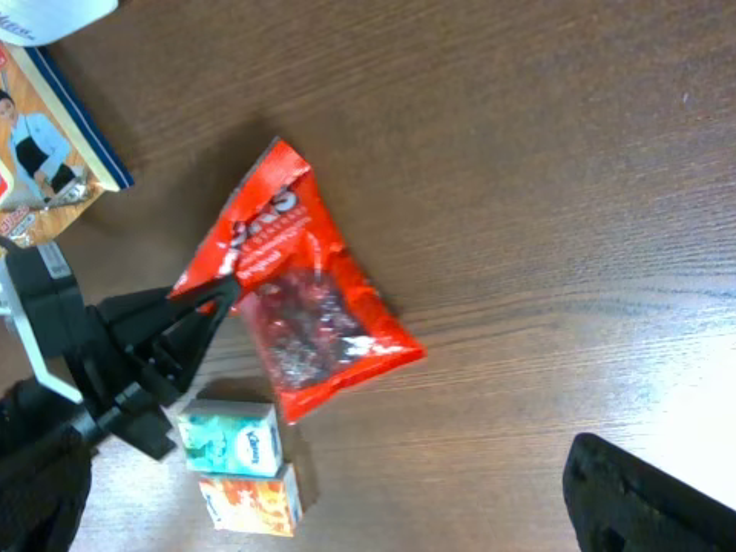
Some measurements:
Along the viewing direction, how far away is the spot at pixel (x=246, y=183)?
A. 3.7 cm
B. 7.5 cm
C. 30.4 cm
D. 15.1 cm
C

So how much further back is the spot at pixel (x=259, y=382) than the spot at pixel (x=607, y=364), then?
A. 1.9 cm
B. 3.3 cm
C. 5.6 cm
C

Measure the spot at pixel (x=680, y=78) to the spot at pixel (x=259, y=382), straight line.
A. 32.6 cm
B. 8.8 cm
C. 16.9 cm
A

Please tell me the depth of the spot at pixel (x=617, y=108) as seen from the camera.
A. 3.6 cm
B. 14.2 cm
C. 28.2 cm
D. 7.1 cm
C

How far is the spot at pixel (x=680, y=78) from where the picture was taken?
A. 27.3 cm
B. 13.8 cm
A

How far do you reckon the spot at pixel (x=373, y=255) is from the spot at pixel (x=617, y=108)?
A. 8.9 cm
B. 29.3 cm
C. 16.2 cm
C

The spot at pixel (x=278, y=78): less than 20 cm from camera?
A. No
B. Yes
A

